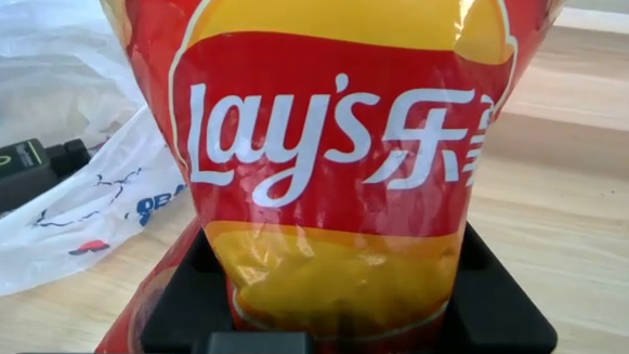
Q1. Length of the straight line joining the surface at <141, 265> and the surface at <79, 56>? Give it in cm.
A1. Around 26cm

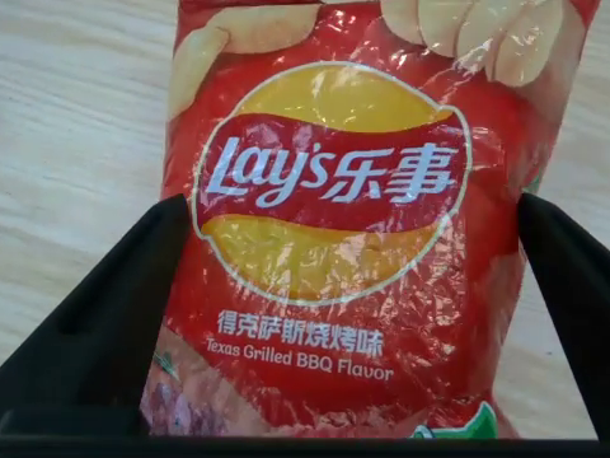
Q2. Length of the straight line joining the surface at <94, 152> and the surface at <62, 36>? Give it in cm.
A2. Around 8cm

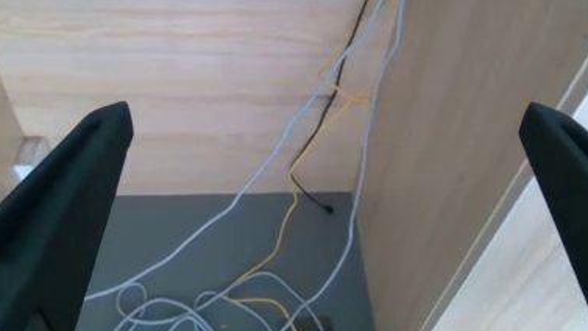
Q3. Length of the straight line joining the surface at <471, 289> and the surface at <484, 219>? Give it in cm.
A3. Around 13cm

